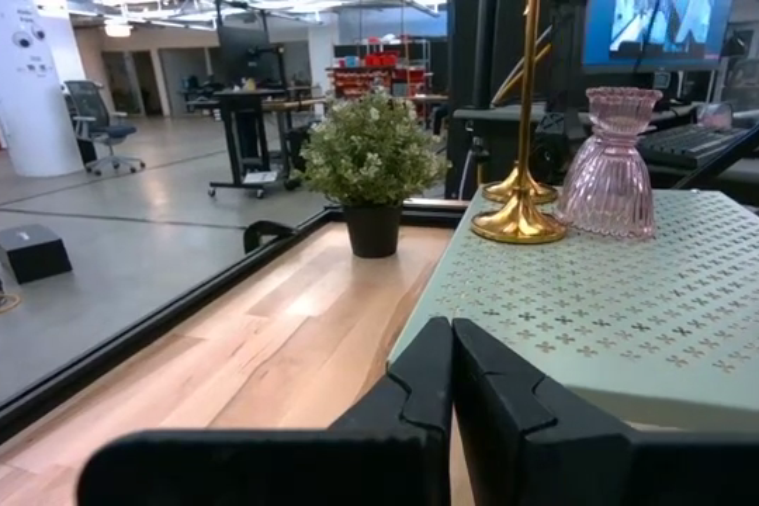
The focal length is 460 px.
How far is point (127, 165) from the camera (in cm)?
442.4
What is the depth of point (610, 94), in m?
0.303
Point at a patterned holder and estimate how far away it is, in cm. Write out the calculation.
Location: (605, 204)
Edge pixels: (604, 234), (612, 87)
Size in the image = √((612 − 604)² + (234 − 87)²) = 147 px
True size ≈ 9.9 cm
Distance = focal length × true size ÷ size in the image = 460 × 9.9 ÷ 147 = 31.0 cm
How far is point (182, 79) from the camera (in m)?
4.629
